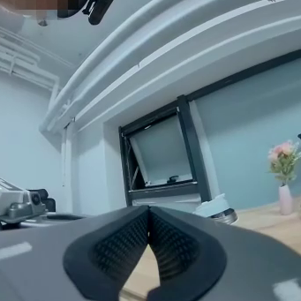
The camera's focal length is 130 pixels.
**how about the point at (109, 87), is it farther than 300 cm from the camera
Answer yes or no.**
no

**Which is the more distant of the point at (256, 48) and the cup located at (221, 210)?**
point at (256, 48)

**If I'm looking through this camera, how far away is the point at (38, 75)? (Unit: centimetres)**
157.0

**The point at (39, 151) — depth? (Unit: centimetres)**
173.0

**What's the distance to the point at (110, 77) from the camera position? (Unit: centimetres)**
111.2

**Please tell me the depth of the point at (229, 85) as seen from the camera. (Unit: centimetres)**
108.7

